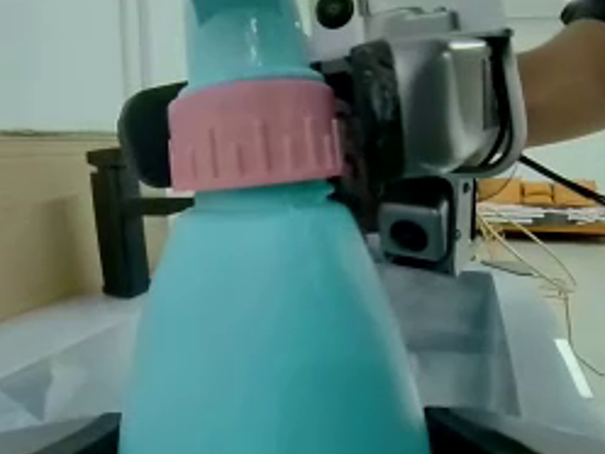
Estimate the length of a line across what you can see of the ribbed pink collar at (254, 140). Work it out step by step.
Real span ≈ 2.2 cm
Edge pixels: (248, 82), (259, 186)
Span in the image = sqrt((259 - 248)^2 + (186 - 82)^2) = 105 px
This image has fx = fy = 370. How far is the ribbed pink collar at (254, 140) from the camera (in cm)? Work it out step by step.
Distance = focal length * real span / span in the image = 370 * 2.2 / 105 = 7.8 cm
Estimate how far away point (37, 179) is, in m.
0.394
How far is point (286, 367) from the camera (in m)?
0.066
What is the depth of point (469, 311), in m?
0.446
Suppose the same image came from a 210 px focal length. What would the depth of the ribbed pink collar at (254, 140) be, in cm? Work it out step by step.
Distance = focal length * real span / span in the image = 210 * 2.2 / 105 = 4.4 cm
